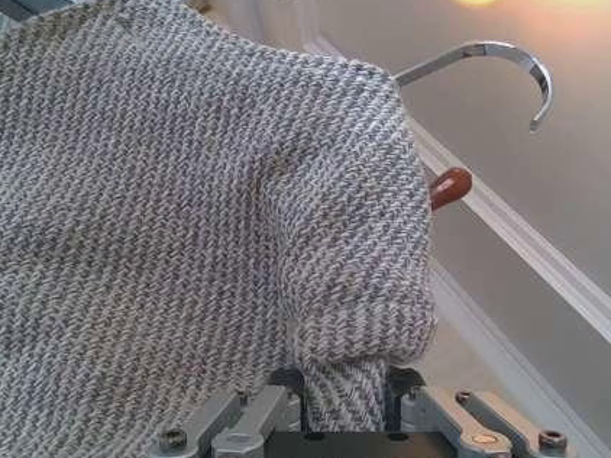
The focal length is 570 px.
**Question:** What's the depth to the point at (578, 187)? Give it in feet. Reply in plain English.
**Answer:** Looks like 8.5 feet.

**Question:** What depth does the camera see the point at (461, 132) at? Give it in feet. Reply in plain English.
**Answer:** 10.9 feet from the camera.

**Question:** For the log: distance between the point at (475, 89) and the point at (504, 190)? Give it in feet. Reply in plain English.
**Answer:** It comes to 2.0 feet.

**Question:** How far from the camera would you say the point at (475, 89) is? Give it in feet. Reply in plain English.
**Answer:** Somewhere near 9.7 feet.

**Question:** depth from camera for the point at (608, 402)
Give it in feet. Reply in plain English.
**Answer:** Depth: 9.8 feet.

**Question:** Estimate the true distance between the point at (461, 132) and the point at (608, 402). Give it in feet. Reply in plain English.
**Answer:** 5.6 feet

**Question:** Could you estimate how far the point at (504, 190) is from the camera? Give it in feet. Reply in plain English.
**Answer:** The point at (504, 190) sits about 10.5 feet away.

